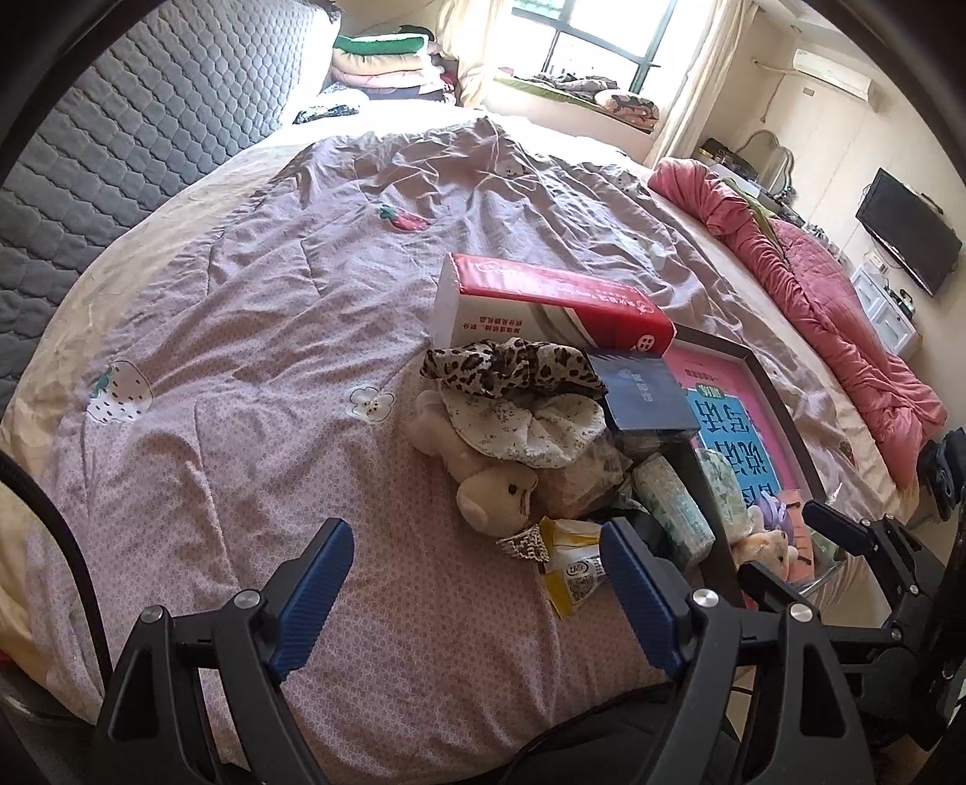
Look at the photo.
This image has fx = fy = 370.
Does a leftward nudge carry the dark blue box at (646, 393) away from the centre or toward the centre of the image?
Answer:
toward the centre
Would panning the wrist camera slightly right bring the dark blue box at (646, 393) nearer the image centre?
Answer:
yes
Turn the image upside down: which of the small tiara at (526, 541) or the leopard-print scrunchie at (514, 363) would now appear higher?
Answer:
the small tiara
